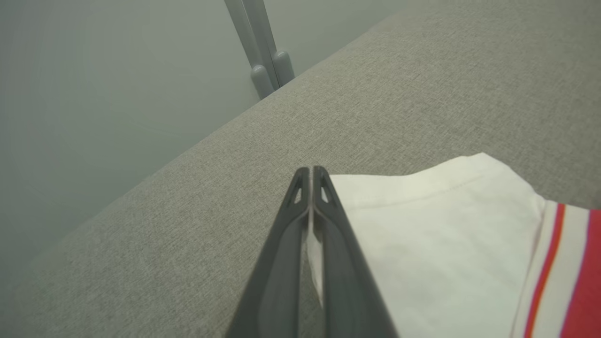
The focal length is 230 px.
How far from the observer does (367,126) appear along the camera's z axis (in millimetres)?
183

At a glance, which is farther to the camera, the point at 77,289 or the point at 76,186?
the point at 76,186

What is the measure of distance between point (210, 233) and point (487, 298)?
6.24 inches

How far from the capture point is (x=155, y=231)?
0.166 m

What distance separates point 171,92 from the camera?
426mm

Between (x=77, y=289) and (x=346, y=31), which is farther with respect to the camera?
(x=346, y=31)

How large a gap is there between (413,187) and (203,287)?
0.466 ft

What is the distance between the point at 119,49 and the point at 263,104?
0.279 meters

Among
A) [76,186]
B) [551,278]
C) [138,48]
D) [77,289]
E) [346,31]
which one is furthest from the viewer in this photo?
[346,31]

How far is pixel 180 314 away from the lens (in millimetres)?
127

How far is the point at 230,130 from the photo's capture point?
23.0 cm

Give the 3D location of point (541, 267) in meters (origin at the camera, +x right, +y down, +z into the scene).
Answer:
(0.118, 0.052, 0.106)

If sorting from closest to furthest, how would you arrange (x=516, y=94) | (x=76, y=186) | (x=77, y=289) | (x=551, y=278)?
(x=551, y=278) → (x=77, y=289) → (x=516, y=94) → (x=76, y=186)

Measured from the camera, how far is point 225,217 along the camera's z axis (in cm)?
15.9

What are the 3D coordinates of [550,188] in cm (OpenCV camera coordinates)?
(14.8, 1.5, 12.9)

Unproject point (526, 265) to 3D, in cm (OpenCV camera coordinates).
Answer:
(11.2, 5.1, 10.9)

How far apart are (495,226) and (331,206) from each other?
104 mm

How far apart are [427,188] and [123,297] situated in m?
0.203

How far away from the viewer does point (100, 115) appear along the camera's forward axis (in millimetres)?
374

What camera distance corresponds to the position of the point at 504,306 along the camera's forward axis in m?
0.102

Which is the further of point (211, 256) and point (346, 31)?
point (346, 31)

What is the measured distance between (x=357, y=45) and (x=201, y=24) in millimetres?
286

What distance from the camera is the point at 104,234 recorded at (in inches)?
7.04
